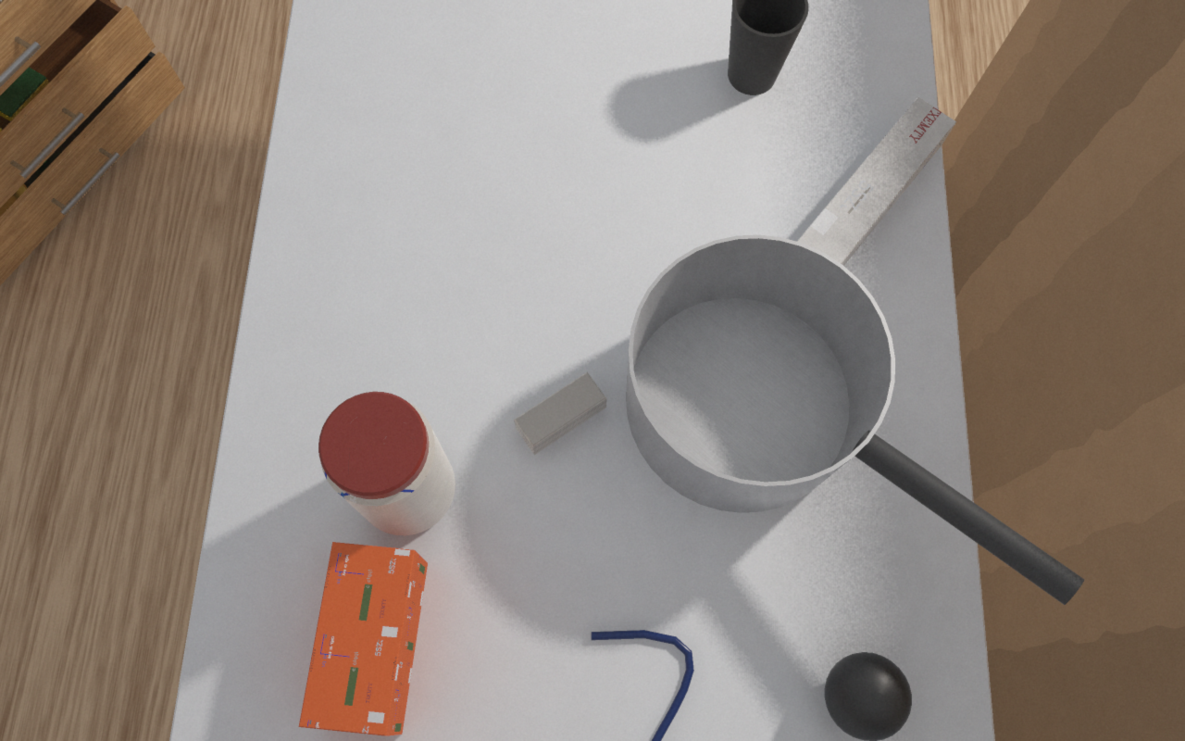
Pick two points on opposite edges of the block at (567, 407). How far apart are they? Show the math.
Actual size ~ 7.4 cm
Edge pixels: (523, 437), (598, 388)
Size in pixels = sqrt((598 - 523)**2 + (437 - 388)**2) = 90 px
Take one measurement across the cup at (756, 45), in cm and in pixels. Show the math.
Actual size ~ 5.4 cm
Edge pixels: (730, 44), (791, 48)
Size in pixels = sqrt((791 - 730)**2 + (48 - 44)**2) = 61 px
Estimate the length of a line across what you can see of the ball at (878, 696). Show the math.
Actual size ~ 6.1 cm
Edge pixels: (825, 696), (911, 696)
Size in pixels = 911 - 825 = 86 px
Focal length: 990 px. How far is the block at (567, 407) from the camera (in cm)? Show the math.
Depth = focal length * actual size / size in pixels = 990 * 7.4 / 90 = 81.4 cm
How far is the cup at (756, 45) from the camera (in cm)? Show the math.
Depth = focal length * actual size / size in pixels = 990 * 5.4 / 61 = 87.6 cm
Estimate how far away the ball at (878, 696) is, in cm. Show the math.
Depth = focal length * actual size / size in pixels = 990 * 6.1 / 86 = 70.2 cm
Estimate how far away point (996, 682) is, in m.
1.421
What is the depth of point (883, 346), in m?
0.758
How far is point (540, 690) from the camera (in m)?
0.772
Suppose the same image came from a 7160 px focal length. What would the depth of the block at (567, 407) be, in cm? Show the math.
Depth = focal length * actual size / size in pixels = 7160 * 7.4 / 90 = 588.7 cm
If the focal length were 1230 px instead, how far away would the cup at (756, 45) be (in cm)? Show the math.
Depth = focal length * actual size / size in pixels = 1230 * 5.4 / 61 = 108.9 cm
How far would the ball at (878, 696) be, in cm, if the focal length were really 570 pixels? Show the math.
Depth = focal length * actual size / size in pixels = 570 * 6.1 / 86 = 40.4 cm
